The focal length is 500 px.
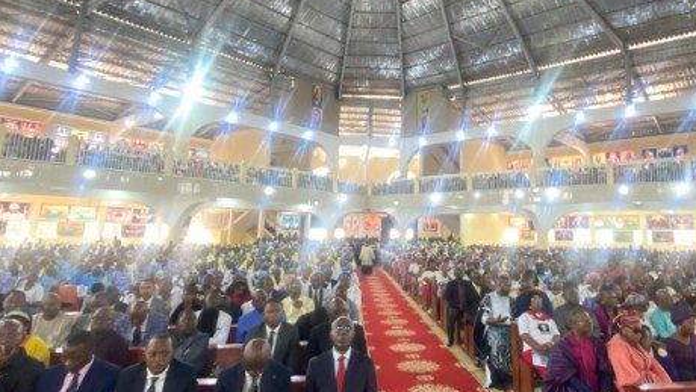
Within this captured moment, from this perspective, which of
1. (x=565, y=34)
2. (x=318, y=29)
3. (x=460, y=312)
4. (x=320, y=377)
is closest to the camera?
(x=320, y=377)

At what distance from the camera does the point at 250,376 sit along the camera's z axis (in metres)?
3.66

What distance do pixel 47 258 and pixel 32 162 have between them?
4.72 metres

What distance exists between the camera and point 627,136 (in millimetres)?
22867

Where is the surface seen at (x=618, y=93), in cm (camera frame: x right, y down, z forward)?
(1131, -428, 1944)

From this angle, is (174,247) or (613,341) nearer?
(613,341)

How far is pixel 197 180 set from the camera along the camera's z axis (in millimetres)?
17699

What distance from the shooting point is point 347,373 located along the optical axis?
12.6 feet

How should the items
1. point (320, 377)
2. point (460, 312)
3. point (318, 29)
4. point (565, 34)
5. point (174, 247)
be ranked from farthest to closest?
1. point (318, 29)
2. point (565, 34)
3. point (174, 247)
4. point (460, 312)
5. point (320, 377)

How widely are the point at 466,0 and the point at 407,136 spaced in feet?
23.7

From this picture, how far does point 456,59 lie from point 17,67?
15.2 metres

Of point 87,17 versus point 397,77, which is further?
point 397,77

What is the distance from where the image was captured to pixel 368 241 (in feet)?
91.1

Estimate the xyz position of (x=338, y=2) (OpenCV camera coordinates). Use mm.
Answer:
(-308, -7974, 20444)

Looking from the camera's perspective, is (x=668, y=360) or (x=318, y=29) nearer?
(x=668, y=360)

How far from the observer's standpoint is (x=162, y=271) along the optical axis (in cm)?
1018

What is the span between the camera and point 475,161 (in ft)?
82.1

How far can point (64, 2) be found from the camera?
1672 centimetres

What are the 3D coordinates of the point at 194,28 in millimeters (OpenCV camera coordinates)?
(-5515, -6245, 19204)

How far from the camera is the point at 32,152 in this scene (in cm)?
1445

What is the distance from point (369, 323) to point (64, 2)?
14.1 meters

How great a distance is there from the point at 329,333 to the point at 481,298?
136 inches

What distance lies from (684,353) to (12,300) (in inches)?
251
